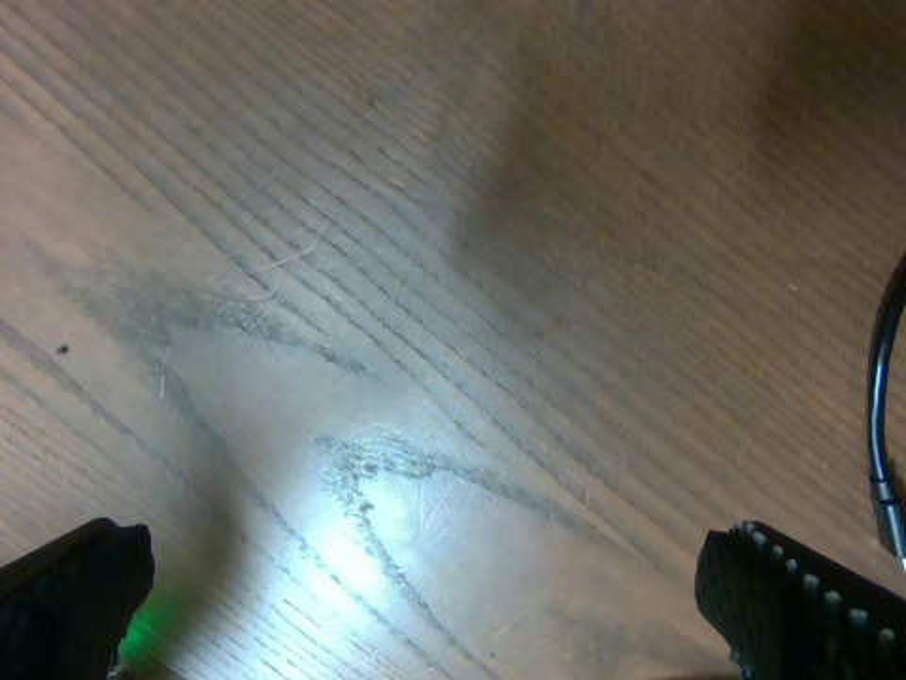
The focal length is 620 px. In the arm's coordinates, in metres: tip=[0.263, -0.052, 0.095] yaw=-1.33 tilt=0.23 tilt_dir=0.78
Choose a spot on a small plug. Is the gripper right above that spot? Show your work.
Small plug: pixel (889, 509)
Going straight down, the gripper lands at: (462, 360)
Offset right in the picture: about 0.135 m
Offset up in the picture: about -0.042 m
Picture right, in the arm's axes = (cos(yaw), sin(yaw)) = (cos(-1.33), sin(-1.33)) = (0.238, -0.971)
Picture up, in the arm's axes = (-sin(yaw), cos(yaw)) = (0.971, 0.238)
Move = offset right * picture right + offset up * picture up = 0.135 * (0.238, -0.971) + (-0.042) * (0.971, 0.238) = (-0.009, -0.141) m
Target = tip + move = (0.263, -0.052) + (-0.009, -0.141) = (0.254, -0.193) m
Length of the move = sqrt((-0.009)^2 + (-0.141)^2) = 0.141 m
Lined up (within 0.02 m)? 0.141 >= 0.02, so no
